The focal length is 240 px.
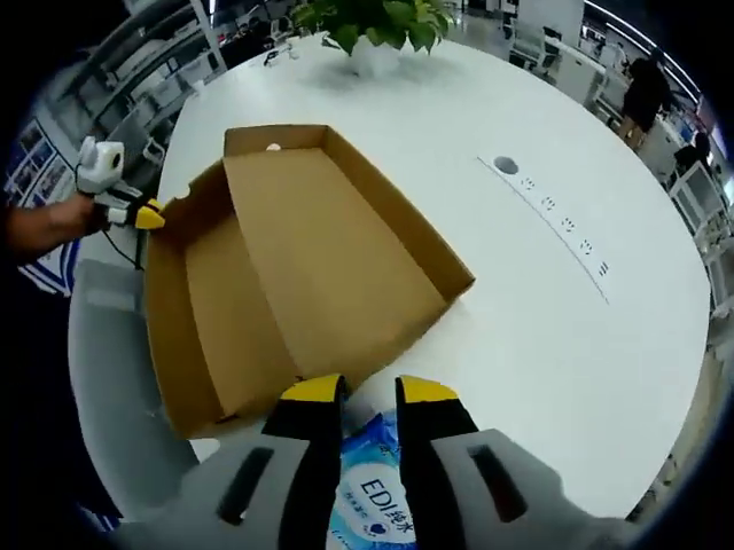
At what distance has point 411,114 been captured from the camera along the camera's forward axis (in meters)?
0.376

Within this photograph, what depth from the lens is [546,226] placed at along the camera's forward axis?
252 millimetres

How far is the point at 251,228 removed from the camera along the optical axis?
19.9cm

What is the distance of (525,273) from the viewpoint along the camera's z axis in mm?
233

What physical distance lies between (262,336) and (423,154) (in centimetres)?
32.8

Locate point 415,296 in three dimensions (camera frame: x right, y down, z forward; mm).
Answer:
(43, 23, 216)

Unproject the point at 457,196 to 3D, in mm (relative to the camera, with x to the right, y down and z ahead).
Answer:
(114, -96, 286)

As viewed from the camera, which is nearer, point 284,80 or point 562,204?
point 562,204

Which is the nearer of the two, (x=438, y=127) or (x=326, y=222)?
(x=326, y=222)

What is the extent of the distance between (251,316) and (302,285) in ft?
0.383

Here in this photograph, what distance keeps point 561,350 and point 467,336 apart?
11.9 cm

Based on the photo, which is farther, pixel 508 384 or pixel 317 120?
pixel 317 120

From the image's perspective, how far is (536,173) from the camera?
0.289 m

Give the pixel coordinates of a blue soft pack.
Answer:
(373, 486)

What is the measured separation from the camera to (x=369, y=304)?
0.193 meters

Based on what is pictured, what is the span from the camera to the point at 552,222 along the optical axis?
0.252 metres

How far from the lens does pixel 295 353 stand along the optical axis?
146 millimetres

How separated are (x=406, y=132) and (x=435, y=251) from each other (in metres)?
0.248
